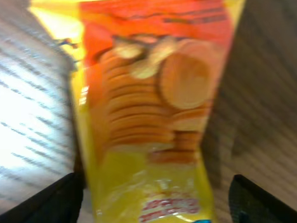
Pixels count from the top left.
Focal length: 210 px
the depth at the packet at <153, 124>, in inches? Number only. 2.5
Measure the packet at <153, 124> to the spot at <294, 81>, straight line. In inches, please. Number only. 3.2
distance camera the spot at <256, 182>
In inches, please. Number only. 4.8
how about the spot at <294, 81>, is it farther than 1.6in from the camera yes
